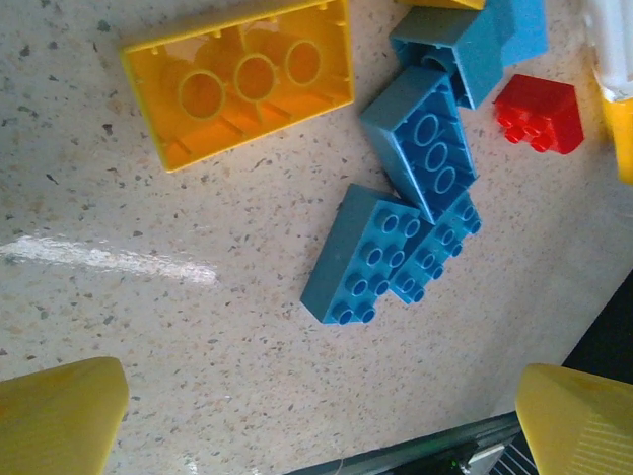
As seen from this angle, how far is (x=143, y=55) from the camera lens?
9.2 centimetres

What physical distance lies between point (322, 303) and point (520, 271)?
0.791 feet

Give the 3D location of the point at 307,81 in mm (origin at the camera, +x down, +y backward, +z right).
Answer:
(-46, -117, -3)

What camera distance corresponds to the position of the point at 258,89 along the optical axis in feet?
0.36

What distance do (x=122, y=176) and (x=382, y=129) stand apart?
0.09 meters

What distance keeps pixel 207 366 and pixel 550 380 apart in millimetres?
143

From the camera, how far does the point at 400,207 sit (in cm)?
17.4

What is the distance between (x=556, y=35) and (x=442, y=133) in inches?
4.19

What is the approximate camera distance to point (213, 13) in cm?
11.3

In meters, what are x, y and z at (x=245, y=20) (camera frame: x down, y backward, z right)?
(-0.054, -0.097, -0.017)

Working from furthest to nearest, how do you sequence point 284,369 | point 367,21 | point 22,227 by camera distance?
point 284,369
point 367,21
point 22,227

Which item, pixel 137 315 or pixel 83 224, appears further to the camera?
pixel 137 315

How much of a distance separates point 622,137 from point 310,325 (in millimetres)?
238

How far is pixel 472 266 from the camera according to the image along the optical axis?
0.942ft

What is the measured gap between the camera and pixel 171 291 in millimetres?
150

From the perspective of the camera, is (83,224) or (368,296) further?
(368,296)

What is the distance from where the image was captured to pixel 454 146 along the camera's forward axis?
0.573 feet

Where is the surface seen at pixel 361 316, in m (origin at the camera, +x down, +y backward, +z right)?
(0.038, -0.189, 0.022)

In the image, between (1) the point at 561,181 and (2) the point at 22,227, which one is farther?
(1) the point at 561,181

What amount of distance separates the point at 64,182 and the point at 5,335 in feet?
0.18

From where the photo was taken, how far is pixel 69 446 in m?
0.07

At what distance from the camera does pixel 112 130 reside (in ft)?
0.37

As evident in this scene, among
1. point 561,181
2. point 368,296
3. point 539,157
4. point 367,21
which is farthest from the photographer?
point 561,181
